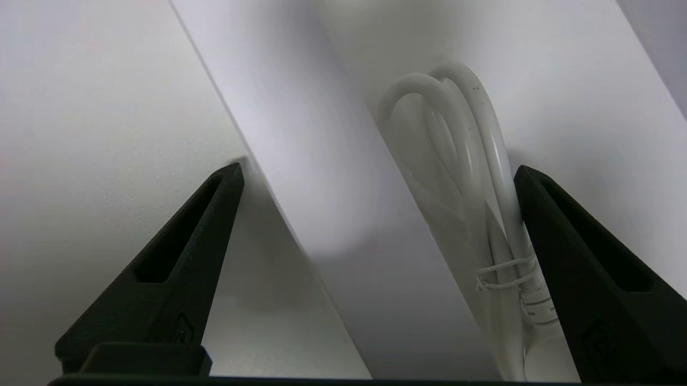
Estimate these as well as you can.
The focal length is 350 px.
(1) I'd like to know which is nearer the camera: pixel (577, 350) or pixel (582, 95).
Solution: Pixel (577, 350)
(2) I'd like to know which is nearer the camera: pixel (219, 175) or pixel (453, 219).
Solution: Pixel (219, 175)
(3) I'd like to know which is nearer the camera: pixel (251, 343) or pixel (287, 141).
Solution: Pixel (287, 141)
